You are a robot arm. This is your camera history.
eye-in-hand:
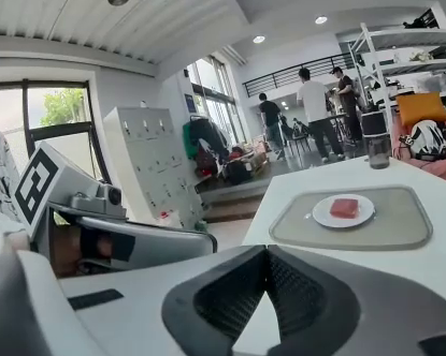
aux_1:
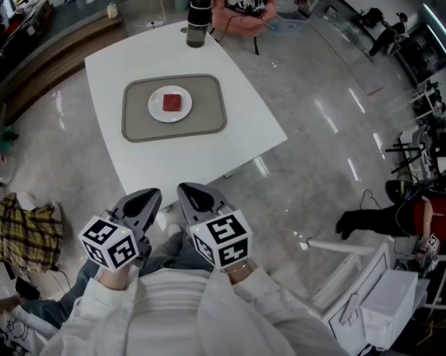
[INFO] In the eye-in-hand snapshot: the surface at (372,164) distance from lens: 45 cm
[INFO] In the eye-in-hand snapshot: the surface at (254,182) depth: 271 cm
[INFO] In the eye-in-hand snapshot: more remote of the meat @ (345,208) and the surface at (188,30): The surface at (188,30)
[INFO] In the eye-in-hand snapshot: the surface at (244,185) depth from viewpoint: 277 cm
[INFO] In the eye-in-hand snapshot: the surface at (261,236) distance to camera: 40 cm
